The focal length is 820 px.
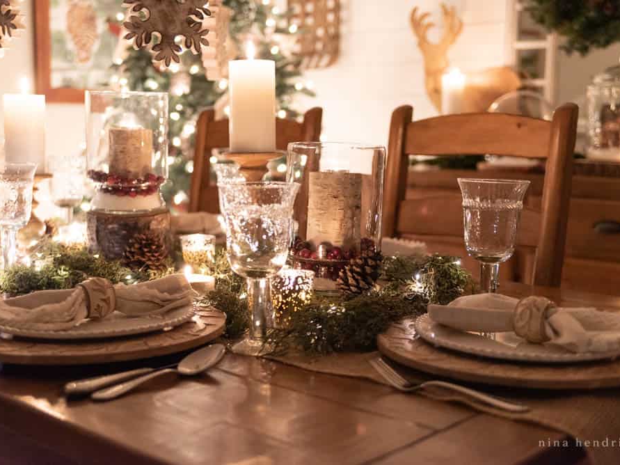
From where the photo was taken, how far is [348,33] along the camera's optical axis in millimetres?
5114

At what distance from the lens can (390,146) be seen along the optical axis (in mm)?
1823

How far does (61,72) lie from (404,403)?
4.27 m

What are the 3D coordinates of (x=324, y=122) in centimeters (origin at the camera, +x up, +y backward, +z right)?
(72, -535, 10)

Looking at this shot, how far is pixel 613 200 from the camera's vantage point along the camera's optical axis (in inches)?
103

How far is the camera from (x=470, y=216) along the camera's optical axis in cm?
109

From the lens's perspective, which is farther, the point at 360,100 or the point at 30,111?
the point at 360,100

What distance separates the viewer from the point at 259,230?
35.6 inches

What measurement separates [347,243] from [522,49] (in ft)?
10.6

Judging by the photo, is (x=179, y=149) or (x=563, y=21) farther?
(x=179, y=149)

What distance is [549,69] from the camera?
386 centimetres

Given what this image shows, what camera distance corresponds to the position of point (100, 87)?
482cm

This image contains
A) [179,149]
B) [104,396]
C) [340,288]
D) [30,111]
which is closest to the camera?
[104,396]

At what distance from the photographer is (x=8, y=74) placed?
14.2 ft

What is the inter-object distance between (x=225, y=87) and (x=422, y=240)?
6.10 ft

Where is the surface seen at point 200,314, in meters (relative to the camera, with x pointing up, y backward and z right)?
(-0.10, -1.02, -0.14)

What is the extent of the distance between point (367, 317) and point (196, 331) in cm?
20

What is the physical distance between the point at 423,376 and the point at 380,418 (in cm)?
14

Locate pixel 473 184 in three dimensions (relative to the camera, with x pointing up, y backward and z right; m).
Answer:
(0.06, -1.09, 0.22)

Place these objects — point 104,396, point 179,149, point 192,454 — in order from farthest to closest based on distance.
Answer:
point 179,149
point 104,396
point 192,454

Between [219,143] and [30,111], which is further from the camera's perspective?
[219,143]

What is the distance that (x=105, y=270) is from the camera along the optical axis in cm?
124

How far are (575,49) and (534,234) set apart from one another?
168 cm
